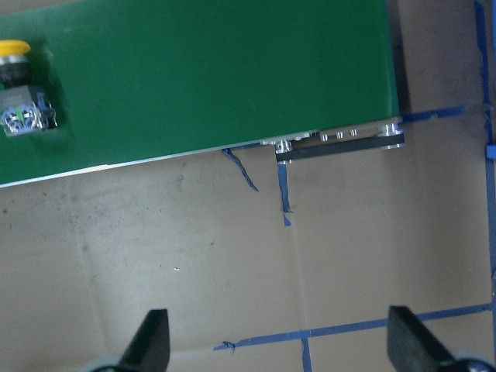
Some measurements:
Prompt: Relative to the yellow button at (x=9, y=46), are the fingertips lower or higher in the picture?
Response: Lower.

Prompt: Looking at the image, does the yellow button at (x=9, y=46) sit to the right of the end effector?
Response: No.

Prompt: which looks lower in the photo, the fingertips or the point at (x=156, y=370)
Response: The point at (x=156, y=370).

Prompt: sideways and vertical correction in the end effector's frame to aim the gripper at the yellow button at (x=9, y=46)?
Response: Left by 22 cm and up by 16 cm.

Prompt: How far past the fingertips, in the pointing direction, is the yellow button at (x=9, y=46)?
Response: 17 cm.

